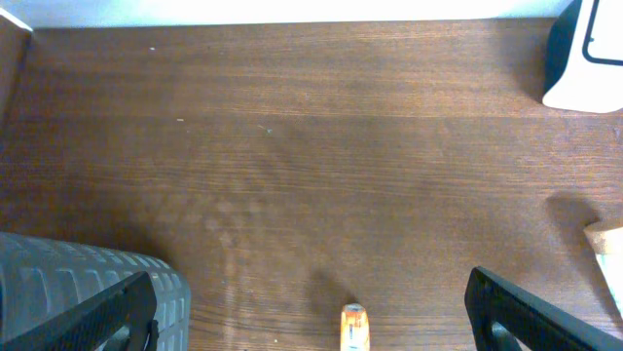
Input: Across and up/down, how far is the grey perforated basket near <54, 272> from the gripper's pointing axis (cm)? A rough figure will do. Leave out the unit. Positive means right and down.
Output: (-15, 6)
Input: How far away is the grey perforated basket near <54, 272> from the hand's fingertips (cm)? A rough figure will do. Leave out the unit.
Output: 17
